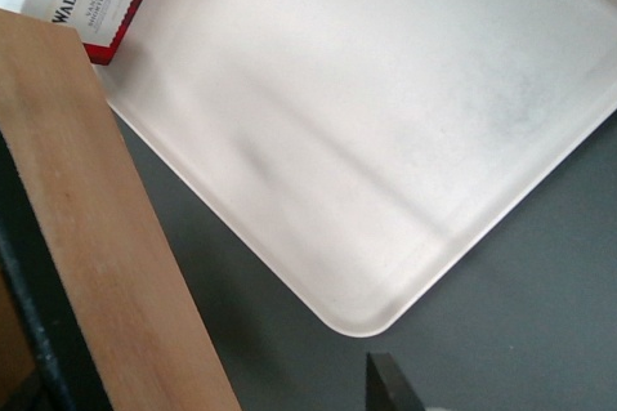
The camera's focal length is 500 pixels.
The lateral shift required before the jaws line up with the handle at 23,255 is 0.045 m to the left.
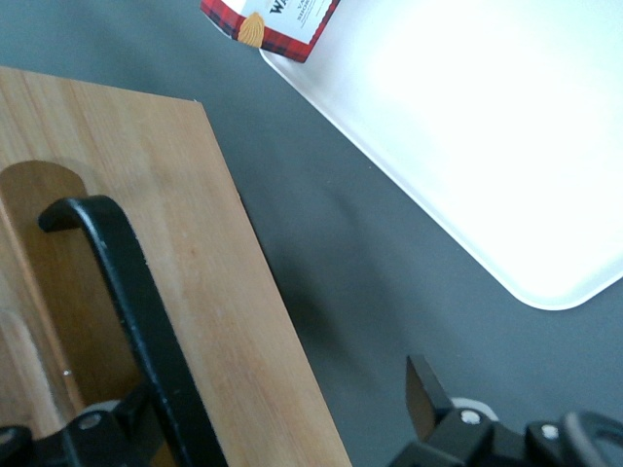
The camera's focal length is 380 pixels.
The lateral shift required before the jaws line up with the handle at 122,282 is 0.048 m to the left.
